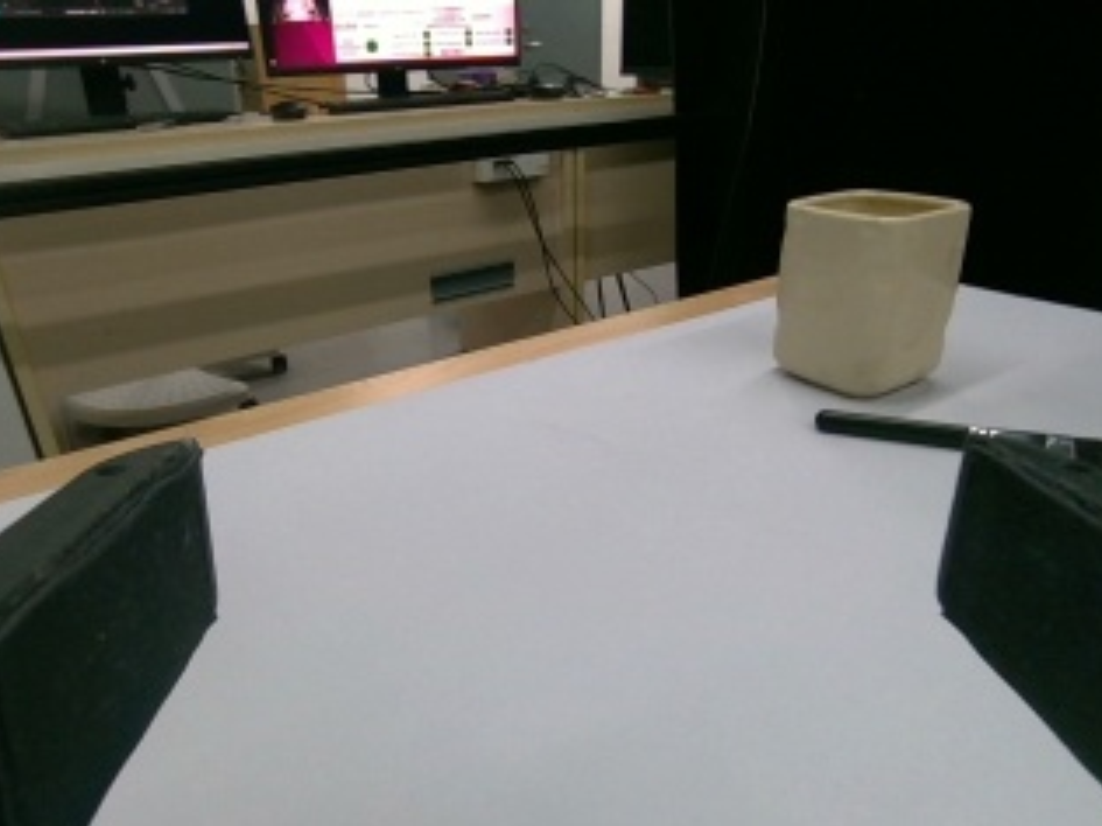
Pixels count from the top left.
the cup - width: 10 centimeters.
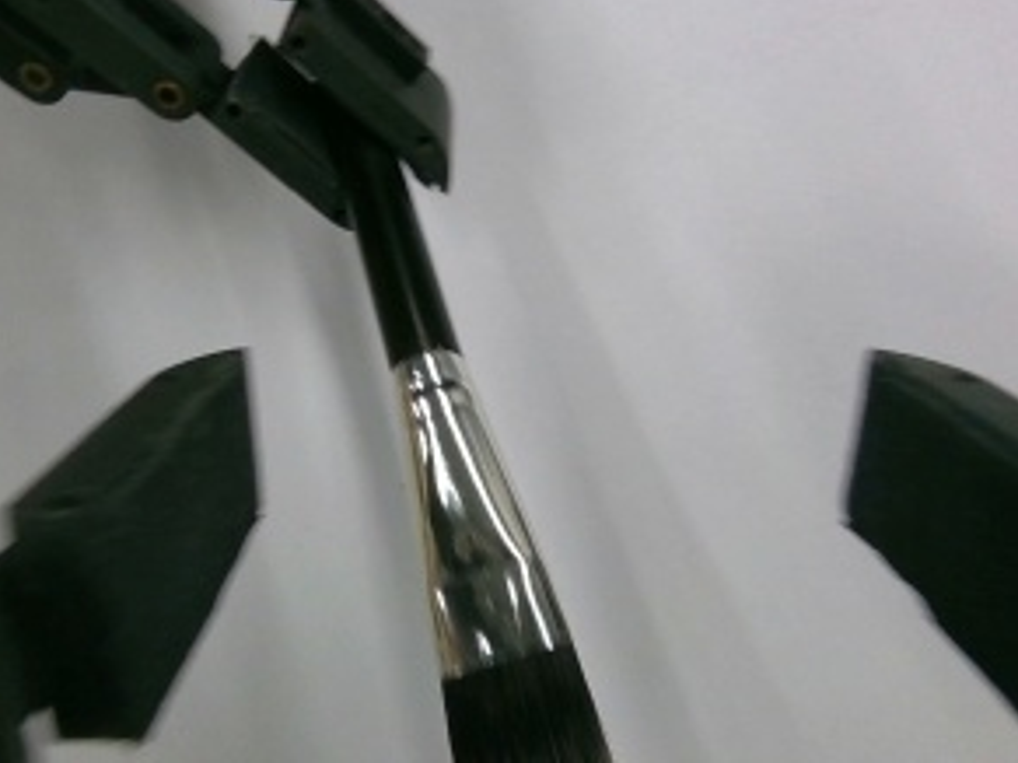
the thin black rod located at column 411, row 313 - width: 1 centimeter.
